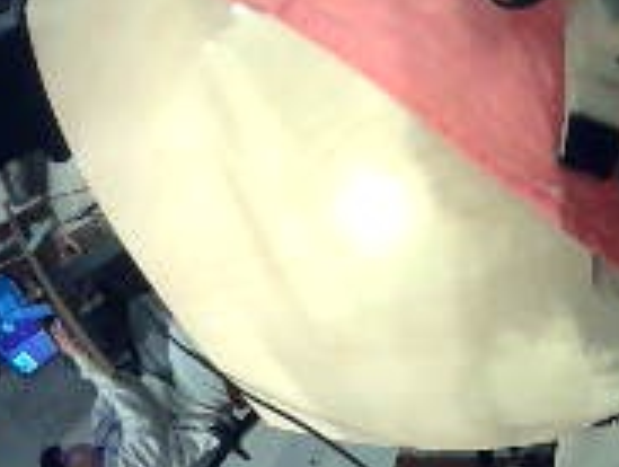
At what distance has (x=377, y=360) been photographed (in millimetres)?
142

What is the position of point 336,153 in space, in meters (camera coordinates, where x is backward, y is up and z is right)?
(-0.104, 0.033, 0.011)

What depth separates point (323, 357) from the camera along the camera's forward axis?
0.534ft

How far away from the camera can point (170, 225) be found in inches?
6.79

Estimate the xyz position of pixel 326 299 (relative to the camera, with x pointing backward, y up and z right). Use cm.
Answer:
(-13.9, -3.7, 1.0)

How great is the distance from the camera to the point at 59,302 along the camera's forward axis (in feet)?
1.884

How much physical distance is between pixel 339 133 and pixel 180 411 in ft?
3.712

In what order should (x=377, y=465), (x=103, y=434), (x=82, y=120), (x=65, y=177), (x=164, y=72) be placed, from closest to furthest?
(x=164, y=72) → (x=82, y=120) → (x=103, y=434) → (x=377, y=465) → (x=65, y=177)

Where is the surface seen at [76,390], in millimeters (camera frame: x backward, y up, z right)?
(-1100, -1048, -1648)

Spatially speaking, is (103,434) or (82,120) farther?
(103,434)

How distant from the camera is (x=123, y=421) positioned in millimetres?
580

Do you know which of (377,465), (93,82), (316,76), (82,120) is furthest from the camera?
(377,465)

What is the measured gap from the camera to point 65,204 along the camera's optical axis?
1923 mm

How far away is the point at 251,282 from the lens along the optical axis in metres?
0.160

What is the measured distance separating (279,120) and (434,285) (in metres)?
0.101

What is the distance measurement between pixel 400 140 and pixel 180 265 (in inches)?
7.11

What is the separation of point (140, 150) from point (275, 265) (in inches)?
4.95

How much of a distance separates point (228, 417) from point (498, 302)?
114.4 cm

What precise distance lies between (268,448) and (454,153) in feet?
6.830

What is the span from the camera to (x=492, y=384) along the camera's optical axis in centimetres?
11.2

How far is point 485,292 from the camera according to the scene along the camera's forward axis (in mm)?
98

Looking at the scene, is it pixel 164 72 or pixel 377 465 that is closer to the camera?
pixel 164 72
